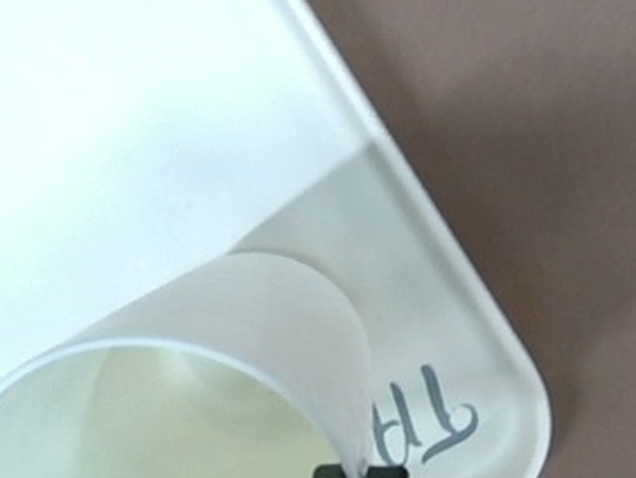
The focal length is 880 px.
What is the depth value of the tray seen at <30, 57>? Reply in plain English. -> I'd say 239 millimetres.
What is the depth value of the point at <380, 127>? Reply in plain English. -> I'd say 219 millimetres.
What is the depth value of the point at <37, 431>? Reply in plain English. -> I'd say 188 millimetres.
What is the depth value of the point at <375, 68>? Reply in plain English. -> I'd say 222 millimetres.
